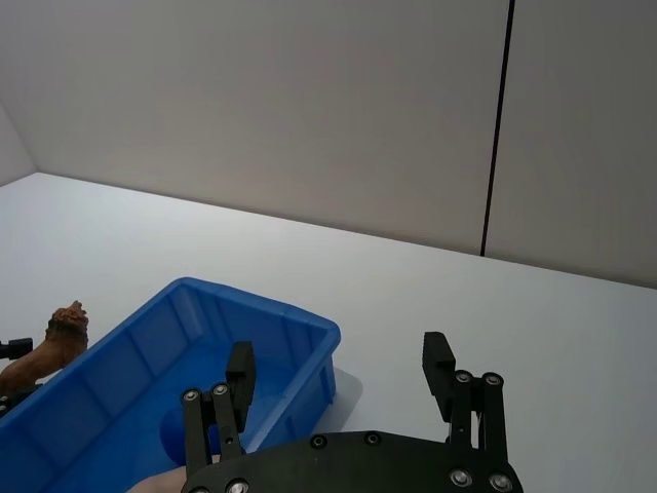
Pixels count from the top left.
Q1. Need depth of point (293, 282) from the camera. (Unit: m) No need to be exact. Number only.
A1. 0.47

Q2. Need depth of point (555, 40) from the camera. (Unit: m) No need to be exact. Number only.
A2. 0.34

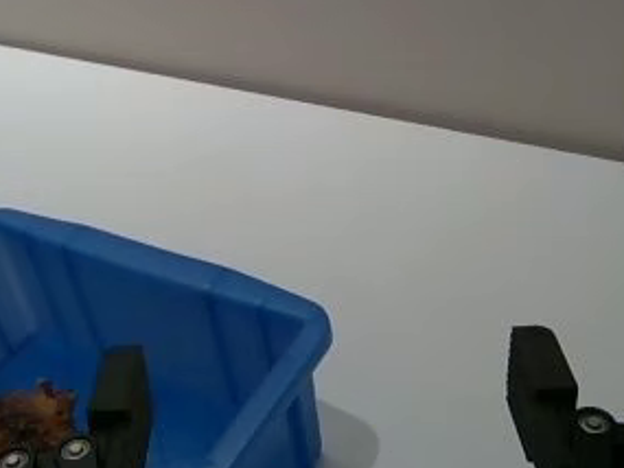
Q3. Need depth of point (397, 307) from the camera. (Unit: m) No need to be exact. Number only.
A3. 0.41

Q4. Need depth of point (110, 51) from the camera. (Unit: m) No need to be exact. Number only.
A4. 0.63

